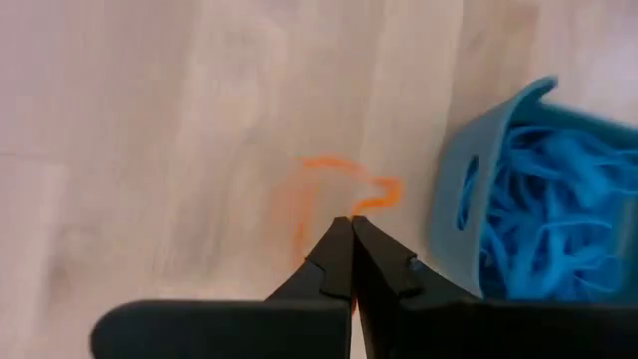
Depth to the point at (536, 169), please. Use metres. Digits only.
0.152
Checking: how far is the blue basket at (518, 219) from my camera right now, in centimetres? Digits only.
15.2
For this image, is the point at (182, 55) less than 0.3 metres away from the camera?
yes
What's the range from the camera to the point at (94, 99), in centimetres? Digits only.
14.3
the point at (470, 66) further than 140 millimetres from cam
yes
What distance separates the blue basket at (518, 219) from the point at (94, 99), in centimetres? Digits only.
20.3
